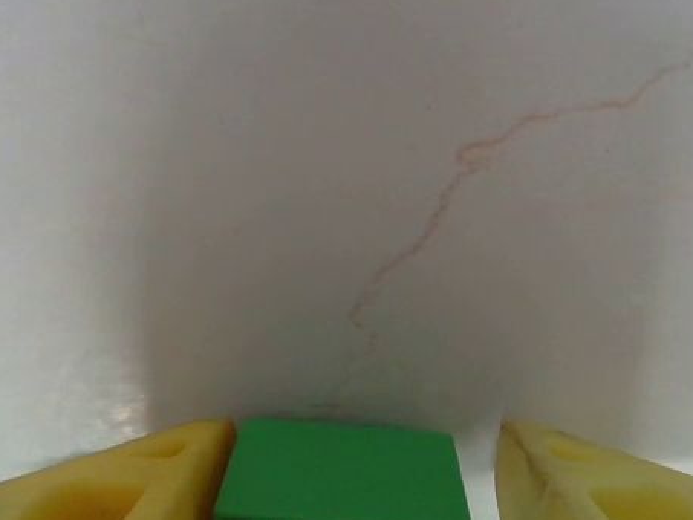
Q1. What's the z-distance of the spot at (334, 510) from the camera, in metres? A rough figure will do. Digits only.
A1. 0.07

Q2. Would you say the green lego at pixel (337, 493) sits under 0.04 meters away from the camera?
A2. No.

Q3. What's the z-distance of the spot at (195, 403) from the camera, in metres? A rough figure will do. Digits only.
A3. 0.09

Q4. From the green lego at pixel (337, 493), how far is the spot at (181, 484), in metres? A rough figure will do. Digits only.
A4. 0.02

Q5. How far is it from the spot at (344, 165) over to the spot at (195, 403), in metres? A rough figure will do. Digits only.
A5. 0.04

Q6. Is the spot at (479, 260) nearer than 0.1 meters to the camera or not?
A6. Yes.

Q7. What's the distance from my viewpoint to the spot at (589, 178), in metres? A rough figure will do. Digits only.
A7. 0.08

